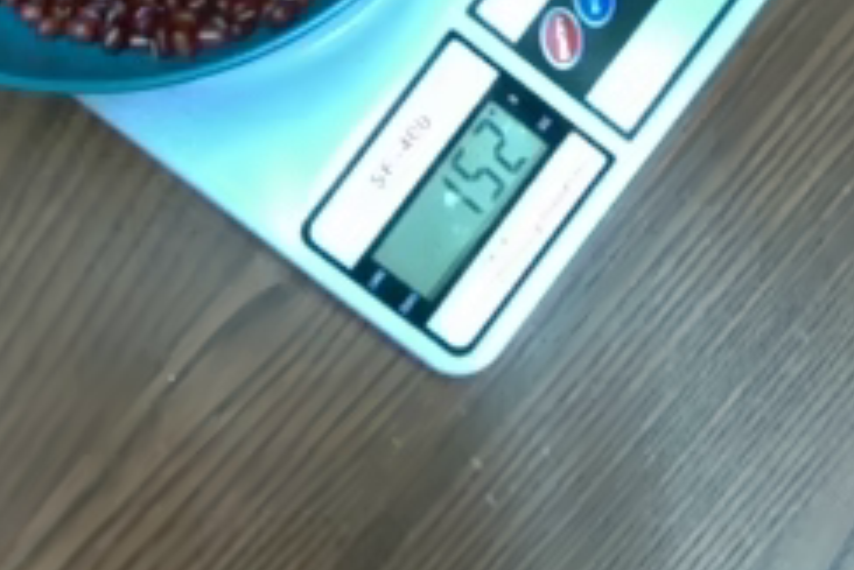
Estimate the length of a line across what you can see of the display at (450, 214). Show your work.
Physical span ~ 5.2 cm
Opposite edges: (400, 281), (519, 125)
Span in pixels = sqrt((519 - 400)**2 + (281 - 125)**2) = 196 px
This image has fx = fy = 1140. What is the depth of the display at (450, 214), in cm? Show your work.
Distance = focal length * physical span / span in pixels = 1140 * 5.2 / 196 = 30.2 cm
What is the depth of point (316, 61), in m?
0.297
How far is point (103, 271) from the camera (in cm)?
31.6
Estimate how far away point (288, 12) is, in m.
0.270
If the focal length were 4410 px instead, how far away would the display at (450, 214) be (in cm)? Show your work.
Distance = focal length * physical span / span in pixels = 4410 * 5.2 / 196 = 117.0 cm
